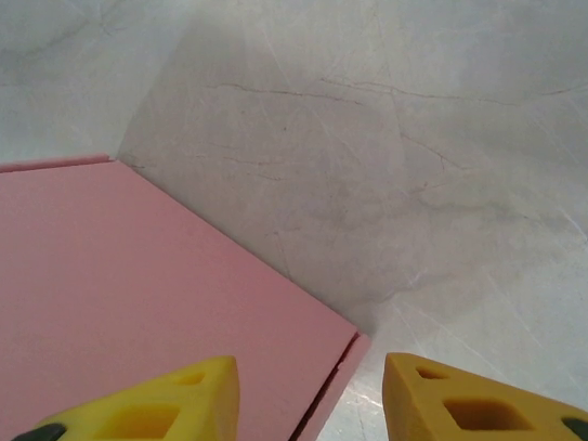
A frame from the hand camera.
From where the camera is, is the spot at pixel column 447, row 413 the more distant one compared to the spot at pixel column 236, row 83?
No.
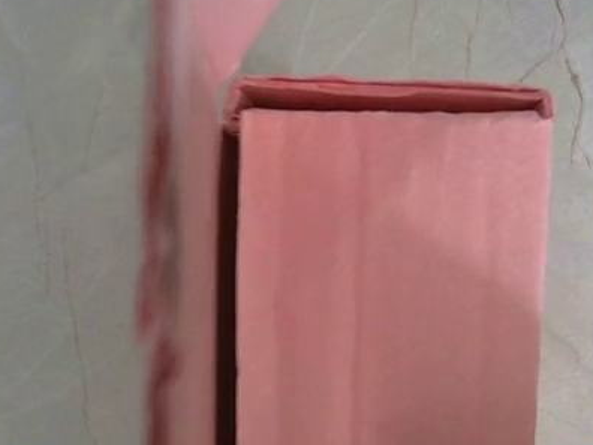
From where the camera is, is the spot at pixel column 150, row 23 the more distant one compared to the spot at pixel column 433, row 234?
Yes.
